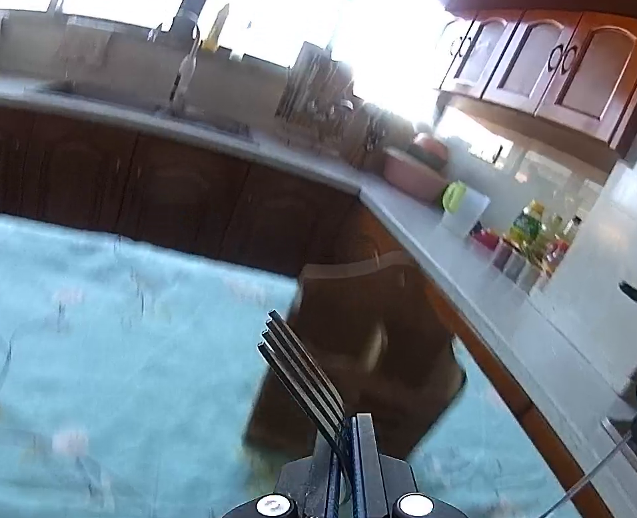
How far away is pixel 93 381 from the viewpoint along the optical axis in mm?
310

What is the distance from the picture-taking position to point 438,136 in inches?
77.81

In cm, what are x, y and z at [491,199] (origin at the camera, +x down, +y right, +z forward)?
(-25.3, 67.3, 151.5)

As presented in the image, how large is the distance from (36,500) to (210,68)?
5.370 ft

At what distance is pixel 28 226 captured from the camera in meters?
0.464

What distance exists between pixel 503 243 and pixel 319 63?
3.045 ft

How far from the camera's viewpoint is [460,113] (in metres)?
1.868

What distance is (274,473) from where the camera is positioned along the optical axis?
11.97 inches

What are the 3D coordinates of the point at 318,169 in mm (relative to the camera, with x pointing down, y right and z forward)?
(-286, -1, 1295)

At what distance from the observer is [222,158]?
118.0 centimetres

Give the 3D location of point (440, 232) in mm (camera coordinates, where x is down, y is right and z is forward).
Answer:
(-86, 363, 1204)

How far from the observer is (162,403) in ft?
1.065

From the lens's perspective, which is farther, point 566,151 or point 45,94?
point 566,151

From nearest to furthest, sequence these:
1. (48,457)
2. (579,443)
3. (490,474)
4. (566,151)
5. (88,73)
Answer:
(48,457) → (490,474) → (579,443) → (566,151) → (88,73)

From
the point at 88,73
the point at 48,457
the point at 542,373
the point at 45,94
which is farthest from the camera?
the point at 88,73

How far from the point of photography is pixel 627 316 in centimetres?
69.5

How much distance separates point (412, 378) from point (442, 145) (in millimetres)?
1577

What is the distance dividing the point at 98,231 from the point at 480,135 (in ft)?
5.102

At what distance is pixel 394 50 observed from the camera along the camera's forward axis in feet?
5.971

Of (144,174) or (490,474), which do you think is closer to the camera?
(490,474)

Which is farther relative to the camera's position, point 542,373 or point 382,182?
point 382,182

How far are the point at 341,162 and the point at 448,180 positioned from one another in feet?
1.758

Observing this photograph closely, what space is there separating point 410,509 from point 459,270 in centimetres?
89.3
